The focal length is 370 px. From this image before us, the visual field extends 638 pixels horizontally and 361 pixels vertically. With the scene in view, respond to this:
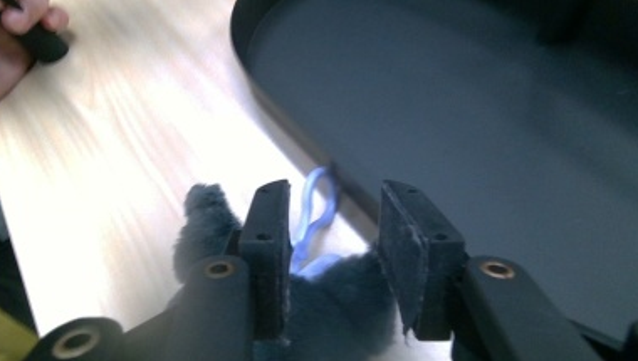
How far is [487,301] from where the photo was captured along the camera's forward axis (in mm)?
61

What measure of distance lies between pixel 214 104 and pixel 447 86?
0.131 metres

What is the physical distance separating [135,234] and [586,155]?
0.218 m

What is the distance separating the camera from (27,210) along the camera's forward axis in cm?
19.5

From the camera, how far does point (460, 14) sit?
219 millimetres

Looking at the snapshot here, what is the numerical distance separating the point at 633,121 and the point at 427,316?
0.540 feet

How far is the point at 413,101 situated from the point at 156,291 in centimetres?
15.9

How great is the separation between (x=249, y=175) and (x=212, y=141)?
0.033 metres

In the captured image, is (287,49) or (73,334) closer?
(73,334)

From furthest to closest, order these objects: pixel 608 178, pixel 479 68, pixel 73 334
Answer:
pixel 479 68 → pixel 608 178 → pixel 73 334

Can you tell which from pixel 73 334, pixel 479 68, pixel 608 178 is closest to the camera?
pixel 73 334

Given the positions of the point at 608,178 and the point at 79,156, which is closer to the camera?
the point at 608,178

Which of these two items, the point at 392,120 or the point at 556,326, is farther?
the point at 392,120

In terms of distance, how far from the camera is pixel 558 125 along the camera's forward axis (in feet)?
0.583

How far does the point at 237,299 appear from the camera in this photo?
0.199 ft

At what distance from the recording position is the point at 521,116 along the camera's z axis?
0.182 meters

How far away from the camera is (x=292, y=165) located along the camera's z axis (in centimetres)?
18.7

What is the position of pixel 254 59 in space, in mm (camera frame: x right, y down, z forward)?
(-40, -75, 225)

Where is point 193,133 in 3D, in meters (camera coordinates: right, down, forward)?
(-0.071, -0.027, 0.205)

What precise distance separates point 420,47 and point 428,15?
27 millimetres

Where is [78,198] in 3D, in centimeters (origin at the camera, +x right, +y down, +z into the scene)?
(-13.4, 1.0, 19.5)

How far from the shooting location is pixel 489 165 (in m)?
0.172

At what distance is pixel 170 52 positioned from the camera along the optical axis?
9.43 inches
